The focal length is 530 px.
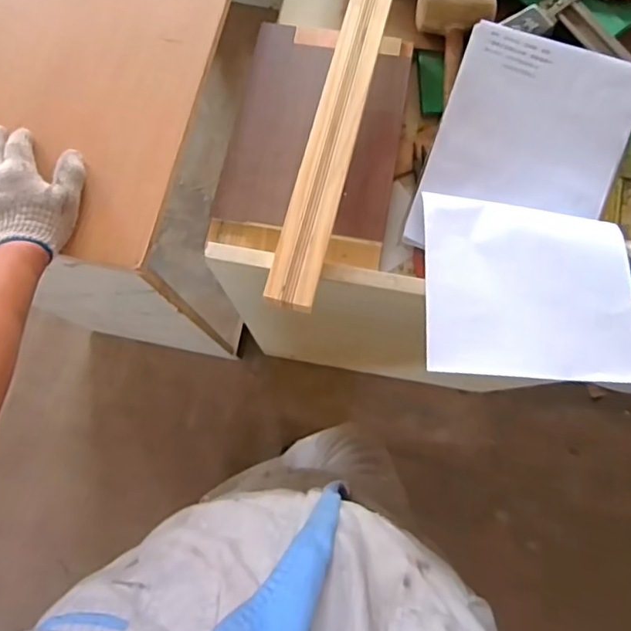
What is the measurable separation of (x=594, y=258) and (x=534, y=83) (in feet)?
0.731

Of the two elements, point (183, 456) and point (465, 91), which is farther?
point (183, 456)

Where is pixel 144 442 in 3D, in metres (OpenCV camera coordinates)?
(-0.420, 0.298, 1.382)

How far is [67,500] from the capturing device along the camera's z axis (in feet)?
4.349

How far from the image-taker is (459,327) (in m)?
0.546

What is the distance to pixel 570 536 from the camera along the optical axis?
1.361 m

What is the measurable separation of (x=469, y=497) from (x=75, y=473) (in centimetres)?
95.0

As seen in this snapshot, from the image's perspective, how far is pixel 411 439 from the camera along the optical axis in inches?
54.41

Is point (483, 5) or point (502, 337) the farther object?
point (483, 5)

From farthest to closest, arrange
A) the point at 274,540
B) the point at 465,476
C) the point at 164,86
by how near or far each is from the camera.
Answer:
the point at 465,476 > the point at 164,86 > the point at 274,540

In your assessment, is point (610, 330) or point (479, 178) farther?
point (479, 178)

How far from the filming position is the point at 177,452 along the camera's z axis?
1.382 metres

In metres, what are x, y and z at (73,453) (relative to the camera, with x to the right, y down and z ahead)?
(-0.583, 0.319, 1.358)

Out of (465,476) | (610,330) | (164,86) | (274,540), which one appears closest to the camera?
(274,540)

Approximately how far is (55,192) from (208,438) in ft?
3.149

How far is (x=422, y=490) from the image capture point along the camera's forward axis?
137.0 cm

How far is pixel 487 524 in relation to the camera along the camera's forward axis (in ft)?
4.435

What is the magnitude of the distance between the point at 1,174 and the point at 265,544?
1.398ft

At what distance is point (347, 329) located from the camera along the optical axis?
1.338 meters

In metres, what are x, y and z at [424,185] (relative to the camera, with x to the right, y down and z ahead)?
(0.133, -0.161, 0.626)

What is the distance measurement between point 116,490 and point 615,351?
46.53 inches

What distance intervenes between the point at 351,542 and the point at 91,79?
0.572 meters

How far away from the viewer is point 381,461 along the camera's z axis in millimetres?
849
